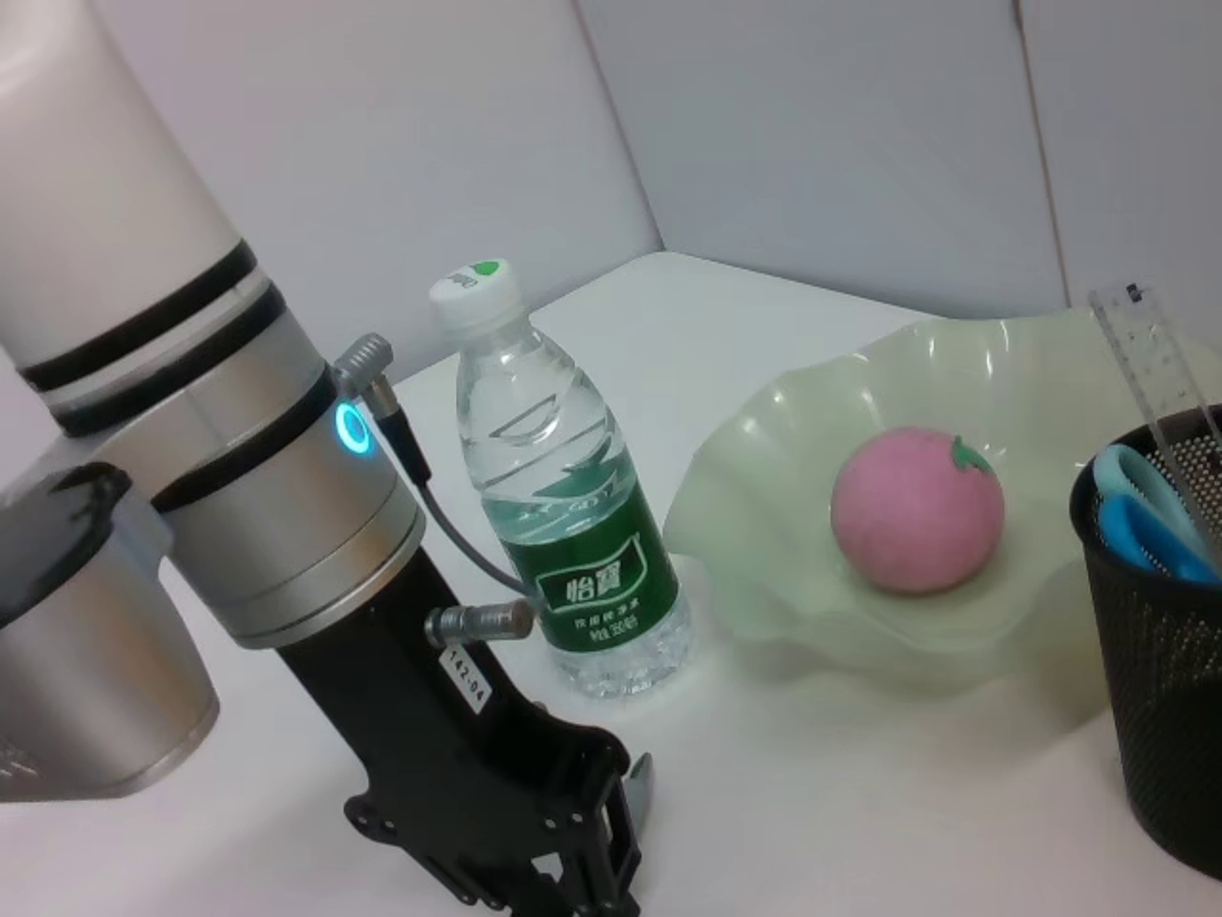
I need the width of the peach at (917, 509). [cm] 6.3 centimetres
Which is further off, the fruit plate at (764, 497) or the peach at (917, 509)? the fruit plate
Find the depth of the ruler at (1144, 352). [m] 0.310 metres
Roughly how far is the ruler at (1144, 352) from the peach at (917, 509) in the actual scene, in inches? 5.0 inches
